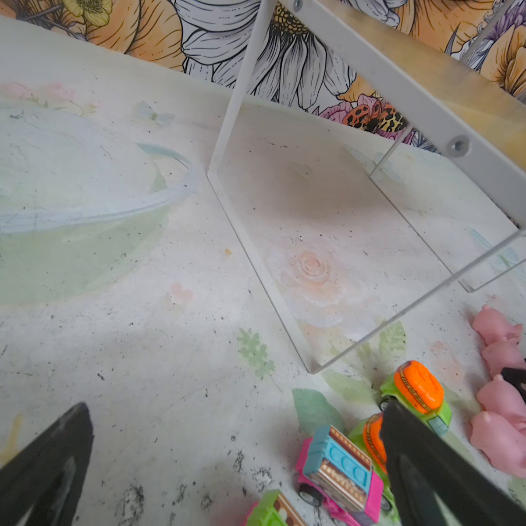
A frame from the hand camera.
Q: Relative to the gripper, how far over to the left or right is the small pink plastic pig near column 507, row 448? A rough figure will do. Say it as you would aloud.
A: two hundred four millimetres right
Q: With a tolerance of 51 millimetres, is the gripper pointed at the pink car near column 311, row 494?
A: nope
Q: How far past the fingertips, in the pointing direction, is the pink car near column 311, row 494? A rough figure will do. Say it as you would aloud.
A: twenty-six millimetres
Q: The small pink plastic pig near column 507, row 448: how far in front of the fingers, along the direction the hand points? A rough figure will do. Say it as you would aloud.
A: seventy-three millimetres
